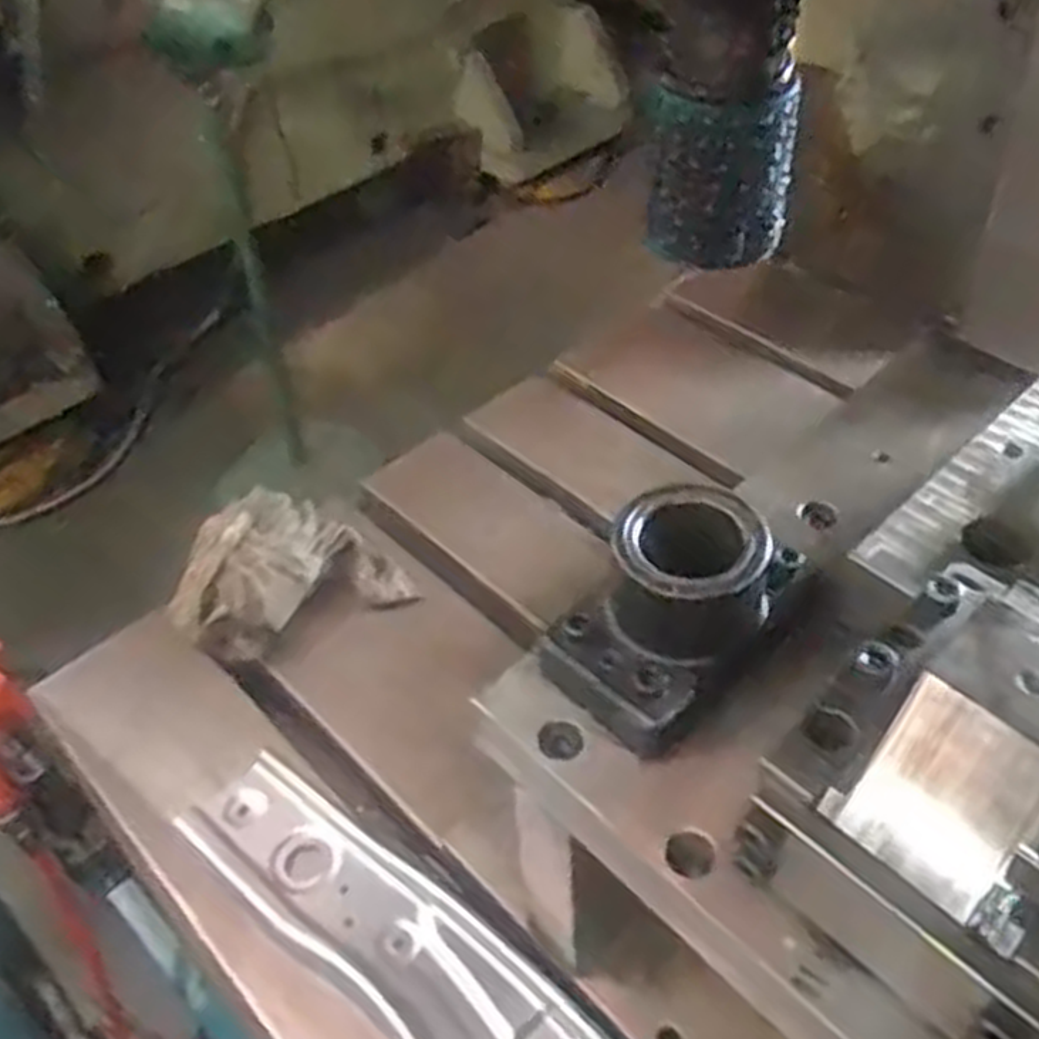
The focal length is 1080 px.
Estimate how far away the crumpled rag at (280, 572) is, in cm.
85.1
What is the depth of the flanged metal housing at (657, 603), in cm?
50.9
